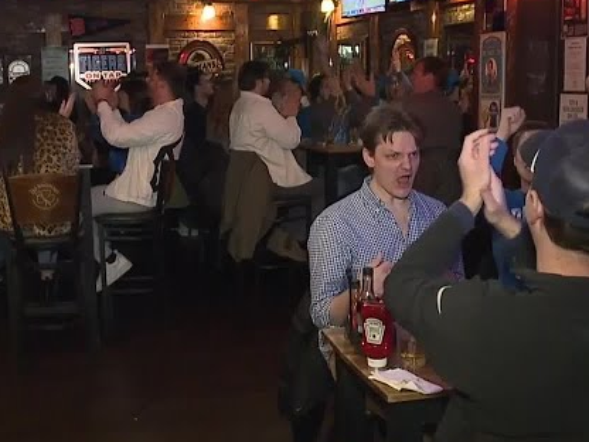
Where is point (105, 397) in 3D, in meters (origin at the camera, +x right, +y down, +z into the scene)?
(-0.82, 0.77, 3.87)

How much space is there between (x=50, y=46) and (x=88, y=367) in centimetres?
589

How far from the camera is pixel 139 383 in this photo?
4029 mm

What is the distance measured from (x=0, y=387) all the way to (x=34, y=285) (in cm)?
146

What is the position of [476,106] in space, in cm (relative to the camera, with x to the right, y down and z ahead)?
(120, -75, 590)

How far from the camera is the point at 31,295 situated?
17.0 ft

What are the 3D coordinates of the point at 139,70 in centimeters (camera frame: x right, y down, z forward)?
(-168, -163, 963)

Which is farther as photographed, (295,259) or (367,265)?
(295,259)

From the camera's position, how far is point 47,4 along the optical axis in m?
9.25

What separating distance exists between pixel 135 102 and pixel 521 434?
4980 mm

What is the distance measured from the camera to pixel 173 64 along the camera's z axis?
5046 millimetres

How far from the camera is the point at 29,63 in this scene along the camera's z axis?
9293mm

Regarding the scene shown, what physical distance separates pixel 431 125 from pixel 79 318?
2.22 m

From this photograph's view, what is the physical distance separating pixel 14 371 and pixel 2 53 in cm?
583

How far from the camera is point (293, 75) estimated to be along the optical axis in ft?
22.8

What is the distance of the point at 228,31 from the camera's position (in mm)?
9950

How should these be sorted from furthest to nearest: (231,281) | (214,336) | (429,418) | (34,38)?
(34,38) > (231,281) > (214,336) > (429,418)

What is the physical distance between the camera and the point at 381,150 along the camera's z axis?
2.77m

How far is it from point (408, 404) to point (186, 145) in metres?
3.87

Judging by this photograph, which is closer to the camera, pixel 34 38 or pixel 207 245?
pixel 207 245

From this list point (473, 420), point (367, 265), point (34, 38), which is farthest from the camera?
point (34, 38)

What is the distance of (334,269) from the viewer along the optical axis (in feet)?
8.72

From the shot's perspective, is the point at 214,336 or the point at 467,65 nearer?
the point at 214,336
